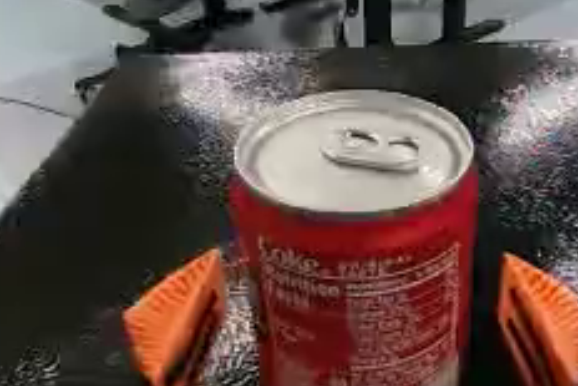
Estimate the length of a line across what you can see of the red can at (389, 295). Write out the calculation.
Physical size ≈ 4.9 cm
Endpoints: (255, 295), (467, 295)
Size in the image = 467 − 255 = 212 px
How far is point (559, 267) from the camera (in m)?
0.25
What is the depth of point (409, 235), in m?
0.12
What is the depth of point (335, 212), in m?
0.12
